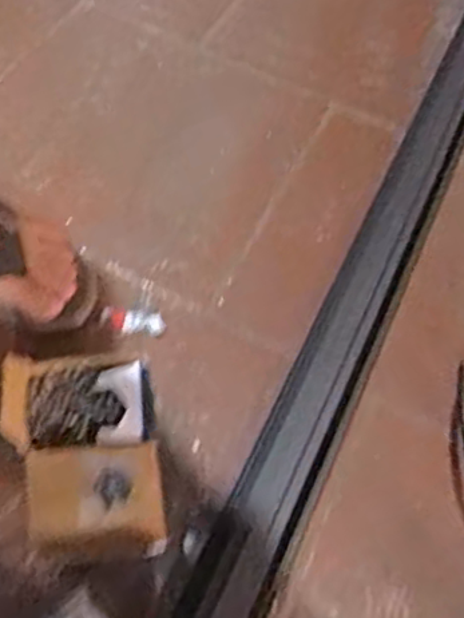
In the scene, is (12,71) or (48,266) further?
(12,71)

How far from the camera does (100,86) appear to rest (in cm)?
105.3

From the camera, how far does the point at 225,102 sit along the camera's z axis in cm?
107.0

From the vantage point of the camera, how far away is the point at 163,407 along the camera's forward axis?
31.74 inches

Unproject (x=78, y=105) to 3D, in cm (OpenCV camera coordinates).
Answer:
(-20.3, -27.0, 102.5)

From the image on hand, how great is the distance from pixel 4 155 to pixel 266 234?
13.27 inches

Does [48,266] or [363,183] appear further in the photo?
[363,183]

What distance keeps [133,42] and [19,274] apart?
1.550 feet

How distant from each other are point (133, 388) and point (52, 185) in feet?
1.04

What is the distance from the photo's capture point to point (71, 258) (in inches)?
33.82

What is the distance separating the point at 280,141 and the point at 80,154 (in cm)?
26.4

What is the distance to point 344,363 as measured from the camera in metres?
0.85

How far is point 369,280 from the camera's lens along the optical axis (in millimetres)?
898

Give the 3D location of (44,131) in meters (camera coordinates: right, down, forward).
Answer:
(-0.240, -0.227, 0.993)

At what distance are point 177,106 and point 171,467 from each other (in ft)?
1.67

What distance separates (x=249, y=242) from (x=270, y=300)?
8.8 centimetres

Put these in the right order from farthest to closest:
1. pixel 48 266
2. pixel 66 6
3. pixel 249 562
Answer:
1. pixel 66 6
2. pixel 48 266
3. pixel 249 562

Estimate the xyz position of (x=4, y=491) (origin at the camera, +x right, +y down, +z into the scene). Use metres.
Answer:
(-0.206, 0.165, 0.714)

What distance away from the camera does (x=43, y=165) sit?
956mm

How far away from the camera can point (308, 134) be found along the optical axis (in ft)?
3.48

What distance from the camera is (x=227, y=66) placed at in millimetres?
1116

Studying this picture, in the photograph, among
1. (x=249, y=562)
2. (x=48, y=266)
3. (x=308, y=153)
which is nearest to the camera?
(x=249, y=562)
